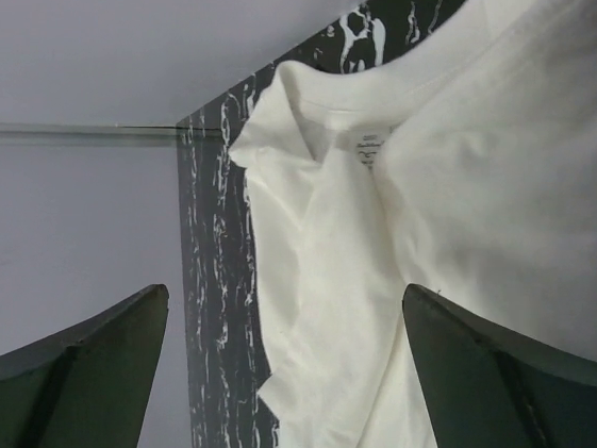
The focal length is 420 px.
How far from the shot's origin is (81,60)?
11.71 inches

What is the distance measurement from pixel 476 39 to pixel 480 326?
0.103 m

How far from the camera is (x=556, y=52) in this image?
0.412ft

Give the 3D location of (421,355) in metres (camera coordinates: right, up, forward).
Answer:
(0.039, -0.041, 0.129)

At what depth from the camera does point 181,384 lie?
743 millimetres

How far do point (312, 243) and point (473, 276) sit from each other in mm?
88

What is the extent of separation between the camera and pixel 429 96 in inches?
6.64

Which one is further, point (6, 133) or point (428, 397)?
point (6, 133)

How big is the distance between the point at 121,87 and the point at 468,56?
34.0 centimetres

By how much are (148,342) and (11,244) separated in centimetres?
62.7

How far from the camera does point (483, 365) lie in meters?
0.088

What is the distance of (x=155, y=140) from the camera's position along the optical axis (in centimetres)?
67.8

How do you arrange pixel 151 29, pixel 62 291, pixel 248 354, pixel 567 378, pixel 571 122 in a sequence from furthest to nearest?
1. pixel 62 291
2. pixel 248 354
3. pixel 151 29
4. pixel 571 122
5. pixel 567 378

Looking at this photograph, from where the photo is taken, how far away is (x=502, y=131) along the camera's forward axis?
138 mm

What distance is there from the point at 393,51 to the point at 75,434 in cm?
18.6

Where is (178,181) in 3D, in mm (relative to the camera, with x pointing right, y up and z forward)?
(-203, 72, 702)

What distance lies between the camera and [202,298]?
0.564 m

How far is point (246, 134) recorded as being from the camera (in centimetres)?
28.7

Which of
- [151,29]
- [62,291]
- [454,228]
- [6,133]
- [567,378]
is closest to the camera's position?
[567,378]

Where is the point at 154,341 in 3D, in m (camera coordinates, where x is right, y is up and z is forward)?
(-0.046, -0.038, 0.131)

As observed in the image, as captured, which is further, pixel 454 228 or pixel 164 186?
pixel 164 186

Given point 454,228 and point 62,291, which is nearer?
point 454,228

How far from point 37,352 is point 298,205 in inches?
6.49
